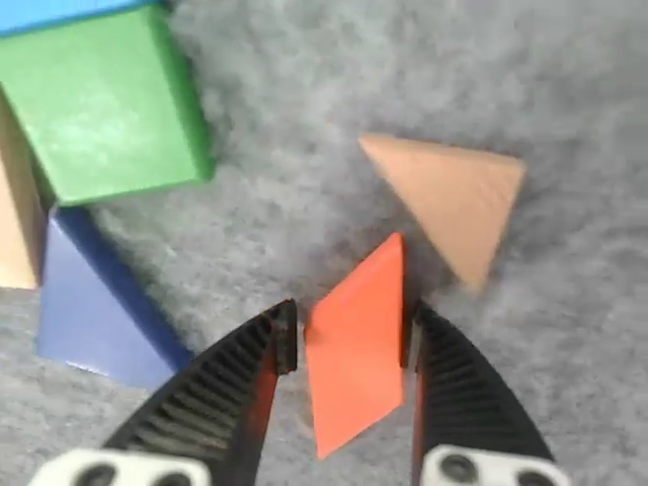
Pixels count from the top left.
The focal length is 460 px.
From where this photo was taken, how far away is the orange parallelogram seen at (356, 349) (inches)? Approximately 4.4 in
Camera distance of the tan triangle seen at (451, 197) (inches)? Approximately 3.9 in
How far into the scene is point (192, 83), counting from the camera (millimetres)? Approximately 96 mm
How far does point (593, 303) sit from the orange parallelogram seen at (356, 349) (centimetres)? Approximately 5.9 cm
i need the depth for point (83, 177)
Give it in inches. Approximately 3.9 in
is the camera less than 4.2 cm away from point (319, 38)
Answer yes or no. No
